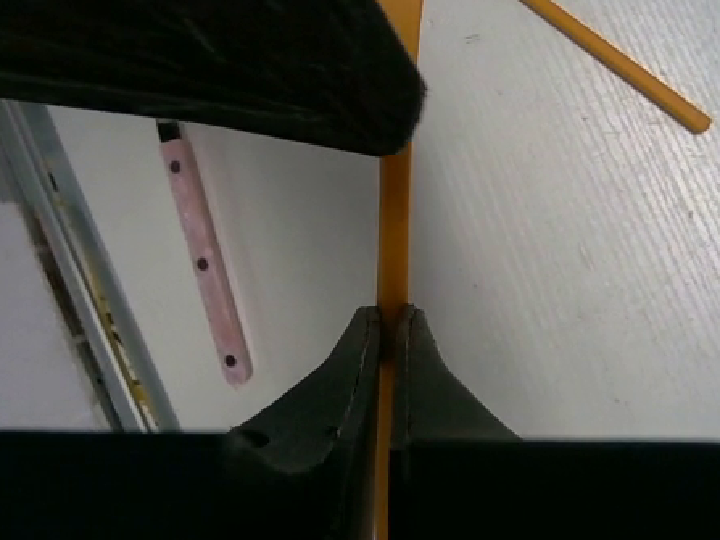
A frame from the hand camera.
Relative to the camera, is the surface at (493, 186) farther off than the surface at (82, 55)?
Options: No | Yes
Yes
Any idea how far the surface at (451, 363) is from the surface at (562, 315)?
Options: 5cm | 9cm
5cm
I'd like the distance from the camera to the surface at (379, 49).
Options: 9cm | 20cm | 13cm | 6cm
9cm
Which has the larger distance to the camera, the surface at (377, 355) or the surface at (580, 123)?
Options: the surface at (377, 355) | the surface at (580, 123)
the surface at (580, 123)
